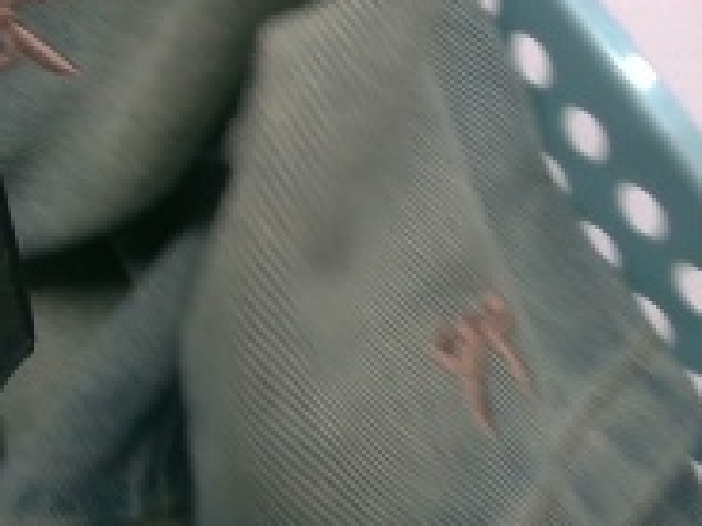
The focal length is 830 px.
* **depth to the point at [417, 264]:** 10.8 cm
* **depth at the denim garment at [356, 268]:** 10.3 cm
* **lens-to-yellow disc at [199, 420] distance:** not in this picture
